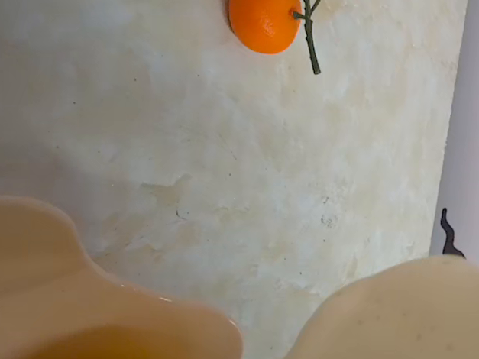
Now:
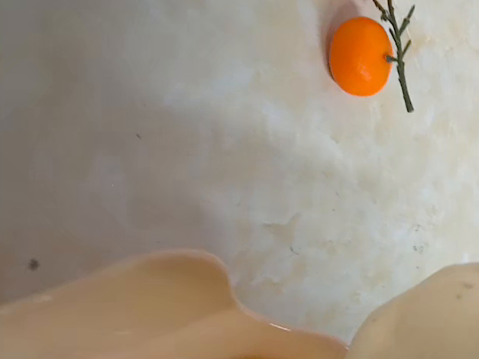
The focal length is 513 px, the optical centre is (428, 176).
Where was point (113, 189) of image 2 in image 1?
out of view
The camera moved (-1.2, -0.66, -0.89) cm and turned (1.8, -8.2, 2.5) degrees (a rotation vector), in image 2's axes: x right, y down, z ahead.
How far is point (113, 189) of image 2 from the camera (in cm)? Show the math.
In image 1: out of view, so can't triangulate
Depth ≈ 19.4 cm
